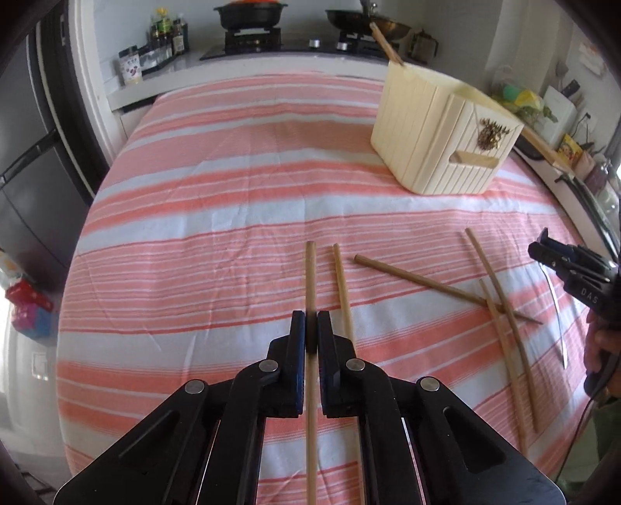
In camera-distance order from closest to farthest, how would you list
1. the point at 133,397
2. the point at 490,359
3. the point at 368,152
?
the point at 133,397 → the point at 490,359 → the point at 368,152

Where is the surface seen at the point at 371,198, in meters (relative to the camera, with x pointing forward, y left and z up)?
(0.233, -0.063, 0.059)

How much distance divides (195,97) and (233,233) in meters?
0.41

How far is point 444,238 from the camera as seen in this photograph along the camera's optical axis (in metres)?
0.21

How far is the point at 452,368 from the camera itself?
0.14m

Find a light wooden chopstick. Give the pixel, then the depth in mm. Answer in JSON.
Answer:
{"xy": [311, 272], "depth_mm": 165}

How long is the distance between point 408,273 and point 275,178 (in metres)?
0.16

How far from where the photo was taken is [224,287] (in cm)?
16.8

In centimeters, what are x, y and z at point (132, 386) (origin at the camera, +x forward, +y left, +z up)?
(11.8, 12.6, -9.2)

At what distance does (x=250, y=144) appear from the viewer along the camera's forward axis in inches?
10.63

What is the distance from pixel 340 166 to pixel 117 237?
25.2cm

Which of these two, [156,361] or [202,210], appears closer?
[156,361]

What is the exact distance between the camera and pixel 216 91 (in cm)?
39.8

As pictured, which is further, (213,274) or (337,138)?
(337,138)

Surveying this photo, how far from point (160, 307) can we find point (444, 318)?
0.730 ft

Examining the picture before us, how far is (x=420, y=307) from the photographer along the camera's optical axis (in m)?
0.17

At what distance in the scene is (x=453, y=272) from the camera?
0.19m

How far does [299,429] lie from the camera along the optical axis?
12.1cm
